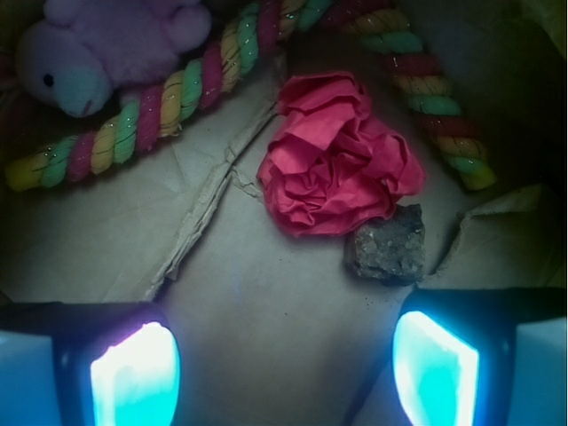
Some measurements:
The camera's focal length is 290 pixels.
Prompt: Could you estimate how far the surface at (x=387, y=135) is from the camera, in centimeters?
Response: I'd estimate 8.8 centimeters.

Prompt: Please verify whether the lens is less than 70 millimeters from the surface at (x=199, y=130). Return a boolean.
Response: false

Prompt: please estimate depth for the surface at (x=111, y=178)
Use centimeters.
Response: 13.1 centimeters, roughly.

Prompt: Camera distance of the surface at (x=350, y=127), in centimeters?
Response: Roughly 9.3 centimeters from the viewpoint.

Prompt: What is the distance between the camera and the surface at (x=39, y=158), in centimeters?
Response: Around 11.6 centimeters.

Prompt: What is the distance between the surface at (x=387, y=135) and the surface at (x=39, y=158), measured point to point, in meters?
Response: Estimated: 0.135 meters.

